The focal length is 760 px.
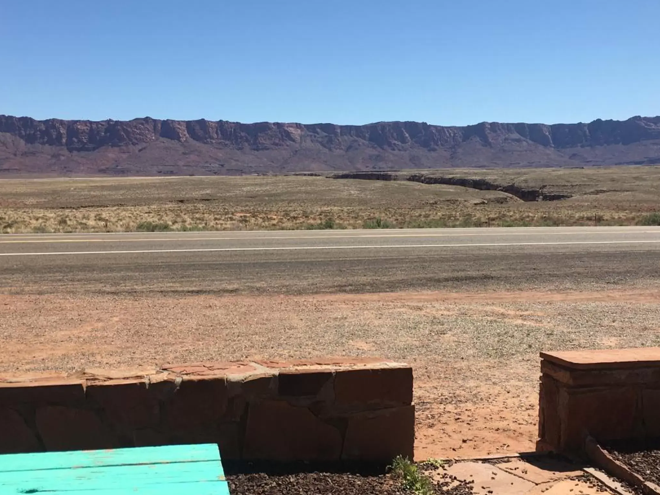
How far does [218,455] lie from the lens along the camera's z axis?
2951mm

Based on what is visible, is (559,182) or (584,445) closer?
(584,445)

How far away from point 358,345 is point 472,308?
324 cm

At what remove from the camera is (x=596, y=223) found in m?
30.8

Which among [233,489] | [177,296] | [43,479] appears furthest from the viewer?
[177,296]

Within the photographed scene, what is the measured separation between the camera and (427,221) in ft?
98.9

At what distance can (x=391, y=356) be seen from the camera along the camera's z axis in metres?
8.21

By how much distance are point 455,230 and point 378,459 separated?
21.2 meters

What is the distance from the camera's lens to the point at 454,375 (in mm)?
7472

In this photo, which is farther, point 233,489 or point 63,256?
point 63,256

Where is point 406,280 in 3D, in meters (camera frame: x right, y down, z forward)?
(1.42, 0.62, 14.06)

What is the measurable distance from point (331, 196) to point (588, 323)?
52266mm

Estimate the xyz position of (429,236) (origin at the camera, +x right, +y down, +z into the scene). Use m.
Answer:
(2.95, -0.31, 22.59)

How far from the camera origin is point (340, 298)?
12193 millimetres

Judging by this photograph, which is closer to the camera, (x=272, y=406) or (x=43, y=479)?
(x=43, y=479)

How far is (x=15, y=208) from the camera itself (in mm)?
50674

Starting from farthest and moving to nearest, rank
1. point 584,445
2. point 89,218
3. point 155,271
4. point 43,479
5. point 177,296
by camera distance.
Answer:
1. point 89,218
2. point 155,271
3. point 177,296
4. point 584,445
5. point 43,479

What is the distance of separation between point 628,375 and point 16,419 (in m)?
3.69

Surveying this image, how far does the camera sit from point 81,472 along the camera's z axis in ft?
9.06

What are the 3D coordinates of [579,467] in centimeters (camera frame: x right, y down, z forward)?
(155, 136, 463)

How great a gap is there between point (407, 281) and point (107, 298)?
5335mm

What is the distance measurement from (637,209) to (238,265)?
30.9m

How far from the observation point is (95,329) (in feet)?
31.5
